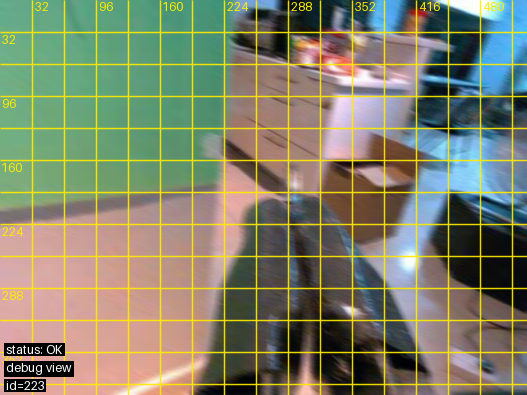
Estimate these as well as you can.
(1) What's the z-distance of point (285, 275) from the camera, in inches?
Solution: 2.5 in
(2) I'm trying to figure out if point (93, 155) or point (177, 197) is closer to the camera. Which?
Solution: Point (93, 155)
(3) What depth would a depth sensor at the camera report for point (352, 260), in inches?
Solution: 2.6 in
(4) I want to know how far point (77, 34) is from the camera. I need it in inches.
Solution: 16.5 in
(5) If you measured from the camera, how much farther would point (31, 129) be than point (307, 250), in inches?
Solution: 14.6 in
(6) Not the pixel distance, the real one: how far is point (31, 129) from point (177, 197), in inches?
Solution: 9.5 in
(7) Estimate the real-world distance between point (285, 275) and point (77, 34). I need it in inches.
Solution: 18.8 in
